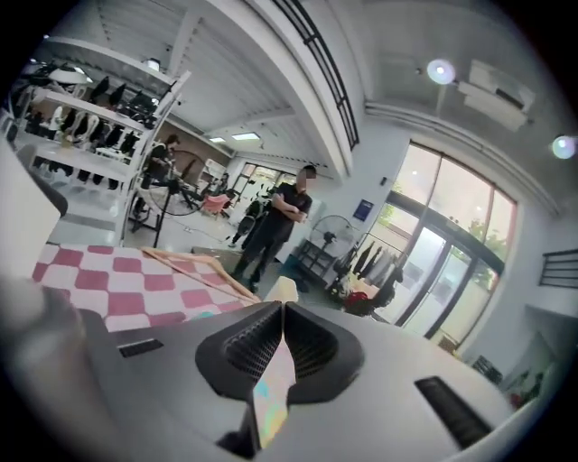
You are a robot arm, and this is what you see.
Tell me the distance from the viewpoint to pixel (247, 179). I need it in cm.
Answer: 535.3 centimetres
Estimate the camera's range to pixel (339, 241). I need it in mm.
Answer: 2453 millimetres
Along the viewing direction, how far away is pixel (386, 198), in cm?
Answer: 264.0 centimetres
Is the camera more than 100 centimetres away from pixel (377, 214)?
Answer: yes
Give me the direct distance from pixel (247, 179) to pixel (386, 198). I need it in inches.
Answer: 197.1 inches
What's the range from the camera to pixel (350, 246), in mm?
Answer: 2650 millimetres
